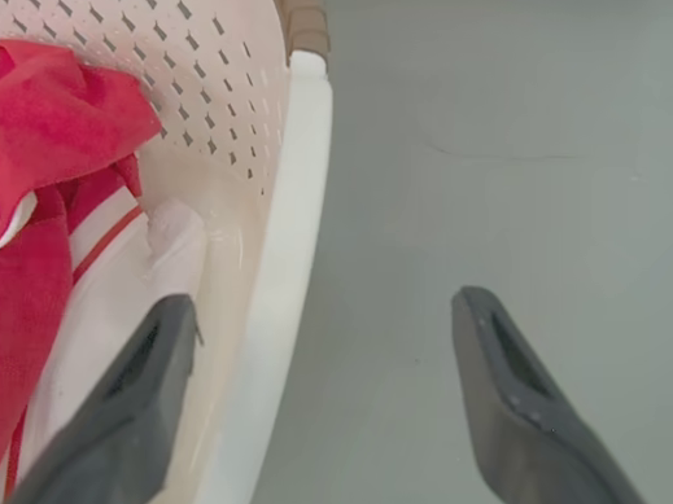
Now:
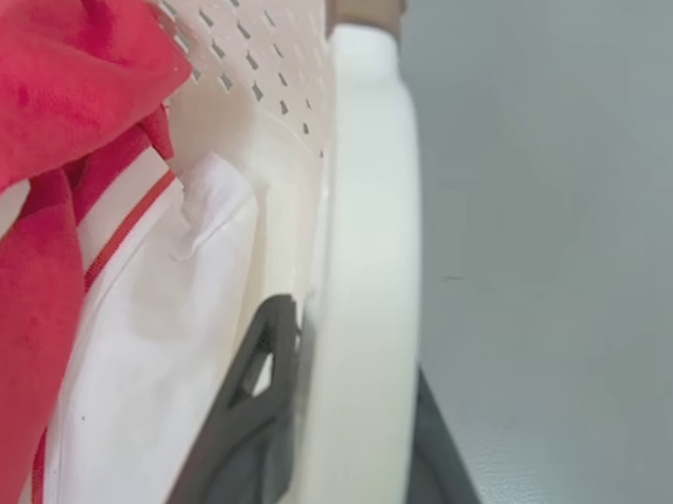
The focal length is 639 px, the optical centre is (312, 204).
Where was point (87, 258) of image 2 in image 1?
[75, 261]
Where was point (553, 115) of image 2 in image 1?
[428, 178]
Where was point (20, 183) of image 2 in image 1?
[35, 193]
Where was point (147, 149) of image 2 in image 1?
[121, 187]
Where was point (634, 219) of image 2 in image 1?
[488, 253]
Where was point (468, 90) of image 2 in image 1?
[366, 158]
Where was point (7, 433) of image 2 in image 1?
[1, 392]
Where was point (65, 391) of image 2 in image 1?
[48, 365]
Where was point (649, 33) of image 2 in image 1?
[494, 121]
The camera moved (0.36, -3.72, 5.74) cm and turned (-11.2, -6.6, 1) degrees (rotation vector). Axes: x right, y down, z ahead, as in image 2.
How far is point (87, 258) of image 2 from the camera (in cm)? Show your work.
In image 1: (75, 261)
Lens distortion: small
Corrected for the turn = (75, 261) rotated by (11.2, 6.6, -1) degrees = (156, 139)
Disparity in y = 139 - 258 = -119 px
Pixels from centre = 139 - 204 = -65 px
Depth = (focal length * move down - pixels from centre * move ahead) / disparity = (639 * (-3.72) - (-65) * 5.74) / (-119) = (-2377.08 - (-373.1)) / (-119) = -2003.98 / (-119) = 16.8 cm
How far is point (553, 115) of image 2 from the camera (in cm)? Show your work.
In image 1: (428, 178)
Lens distortion: small
Corrected for the turn = (428, 178) rotated by (11.2, 6.6, -1) degrees = (509, 45)
Disparity in y = 45 - 115 = -70 px
Pixels from centre = 45 - 204 = -159 px
Depth = (focal length * move down - pixels from centre * move ahead) / disparity = (639 * (-3.72) - (-159) * 5.74) / (-70) = (-2377.08 - (-912.66)) / (-70) = -1464.42 / (-70) = 20.9 cm
